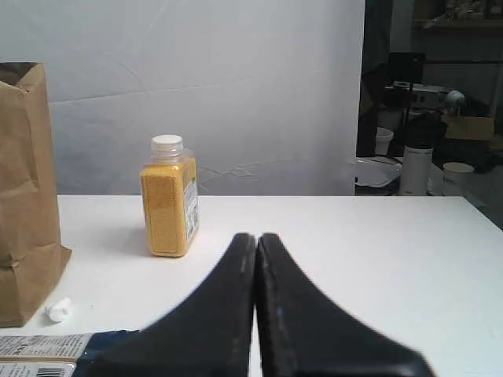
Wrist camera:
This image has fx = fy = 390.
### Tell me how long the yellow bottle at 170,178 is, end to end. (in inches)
approx. 6.5 in

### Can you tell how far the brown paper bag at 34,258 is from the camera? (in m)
approx. 0.426 m

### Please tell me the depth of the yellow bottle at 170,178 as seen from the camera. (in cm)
approx. 48.7 cm

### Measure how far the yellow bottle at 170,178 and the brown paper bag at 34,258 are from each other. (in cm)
approx. 17.1 cm

